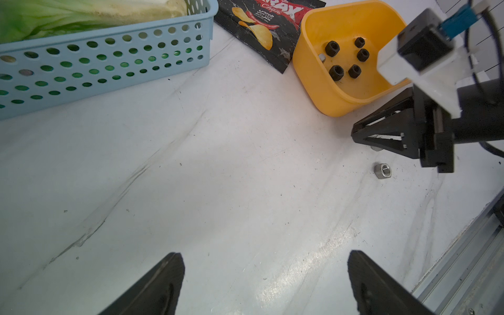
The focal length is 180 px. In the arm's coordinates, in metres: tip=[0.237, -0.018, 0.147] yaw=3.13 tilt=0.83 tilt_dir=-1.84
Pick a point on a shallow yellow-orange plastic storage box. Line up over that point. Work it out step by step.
Shallow yellow-orange plastic storage box: at (370, 20)
Spot straight below the gripper: (229, 236)
Error right in the image: about 0.244 m
Error up in the image: about 0.362 m
Image right, in the arm's axes = (cos(yaw), sin(yaw)) = (cos(3.13), sin(3.13)) = (-1.000, 0.012)
Image up, in the arm's axes = (-sin(yaw), cos(yaw)) = (-0.012, -1.000)
Move = error right * image right + error up * image up = 0.244 * (-1.000, 0.012) + 0.362 * (-0.012, -1.000) = (-0.248, -0.359) m
New position = tip + move = (0.237, -0.018) + (-0.248, -0.359) = (-0.011, -0.377) m
Length of the move = sqrt((-0.248)^2 + (-0.359)^2) = 0.436 m
Lined up already (within 0.02 m)? 0.436 >= 0.02, so no
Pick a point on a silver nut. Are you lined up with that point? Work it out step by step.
Silver nut: at (382, 168)
Spot straight below the gripper: (229, 236)
Error right in the image: about 0.249 m
Error up in the image: about 0.096 m
Image right, in the arm's axes = (cos(yaw), sin(yaw)) = (cos(3.13), sin(3.13)) = (-1.000, 0.012)
Image up, in the arm's axes = (-sin(yaw), cos(yaw)) = (-0.012, -1.000)
Move = error right * image right + error up * image up = 0.249 * (-1.000, 0.012) + 0.096 * (-0.012, -1.000) = (-0.250, -0.093) m
New position = tip + move = (0.237, -0.018) + (-0.250, -0.093) = (-0.013, -0.111) m
Length of the move = sqrt((-0.250)^2 + (-0.093)^2) = 0.267 m
Lined up (within 0.02 m)? 0.267 >= 0.02, so no
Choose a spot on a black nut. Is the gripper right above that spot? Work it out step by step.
Black nut: at (331, 47)
Spot straight below the gripper: (229, 236)
Error right in the image: about 0.169 m
Error up in the image: about 0.305 m
Image right, in the arm's axes = (cos(yaw), sin(yaw)) = (cos(3.13), sin(3.13)) = (-1.000, 0.012)
Image up, in the arm's axes = (-sin(yaw), cos(yaw)) = (-0.012, -1.000)
Move = error right * image right + error up * image up = 0.169 * (-1.000, 0.012) + 0.305 * (-0.012, -1.000) = (-0.173, -0.303) m
New position = tip + move = (0.237, -0.018) + (-0.173, -0.303) = (0.064, -0.321) m
Length of the move = sqrt((-0.173)^2 + (-0.303)^2) = 0.349 m
Lined up (within 0.02 m)? 0.349 >= 0.02, so no
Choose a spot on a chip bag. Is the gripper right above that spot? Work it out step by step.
Chip bag: at (263, 23)
Spot straight below the gripper: (229, 236)
Error right in the image: about 0.038 m
Error up in the image: about 0.321 m
Image right, in the arm's axes = (cos(yaw), sin(yaw)) = (cos(3.13), sin(3.13)) = (-1.000, 0.012)
Image up, in the arm's axes = (-sin(yaw), cos(yaw)) = (-0.012, -1.000)
Move = error right * image right + error up * image up = 0.038 * (-1.000, 0.012) + 0.321 * (-0.012, -1.000) = (-0.042, -0.321) m
New position = tip + move = (0.237, -0.018) + (-0.042, -0.321) = (0.195, -0.339) m
Length of the move = sqrt((-0.042)^2 + (-0.321)^2) = 0.324 m
Lined up (within 0.02 m)? 0.324 >= 0.02, so no
